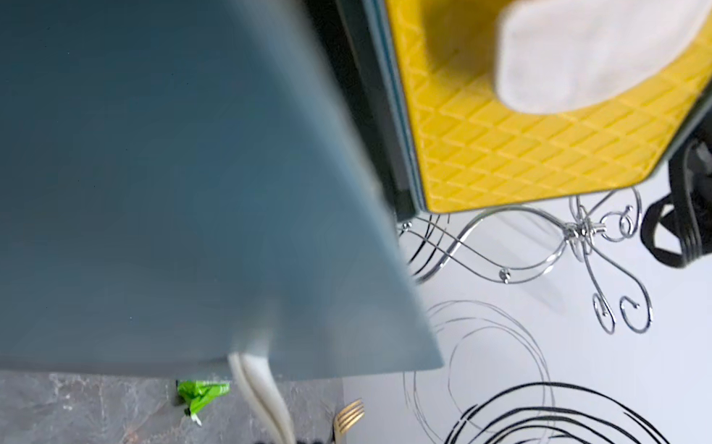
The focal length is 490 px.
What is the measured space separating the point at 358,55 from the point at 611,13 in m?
0.045

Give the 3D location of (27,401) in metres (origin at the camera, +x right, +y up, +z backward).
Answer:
(-0.125, -0.064, -0.172)

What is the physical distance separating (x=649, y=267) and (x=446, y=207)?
66.3 centimetres

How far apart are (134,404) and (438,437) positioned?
0.555m

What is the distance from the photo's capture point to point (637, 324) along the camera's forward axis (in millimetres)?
716

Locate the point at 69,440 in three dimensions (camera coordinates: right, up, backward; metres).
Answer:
(-0.119, -0.085, -0.191)

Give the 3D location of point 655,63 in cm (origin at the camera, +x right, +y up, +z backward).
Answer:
(5.7, 2.9, -10.2)

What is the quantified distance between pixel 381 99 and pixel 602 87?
0.149 feet

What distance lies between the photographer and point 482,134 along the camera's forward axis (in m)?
0.137

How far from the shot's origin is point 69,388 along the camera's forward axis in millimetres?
193

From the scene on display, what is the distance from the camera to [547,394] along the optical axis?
70.7 cm

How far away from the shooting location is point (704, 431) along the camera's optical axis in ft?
2.193

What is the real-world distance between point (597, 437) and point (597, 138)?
2.126 ft

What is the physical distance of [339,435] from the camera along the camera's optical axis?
61.9 centimetres

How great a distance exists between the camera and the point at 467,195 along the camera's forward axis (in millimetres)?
175

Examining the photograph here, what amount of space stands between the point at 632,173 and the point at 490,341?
0.603m

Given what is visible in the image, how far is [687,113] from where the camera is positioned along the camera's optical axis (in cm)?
13.8

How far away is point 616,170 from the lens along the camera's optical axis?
16.5 centimetres
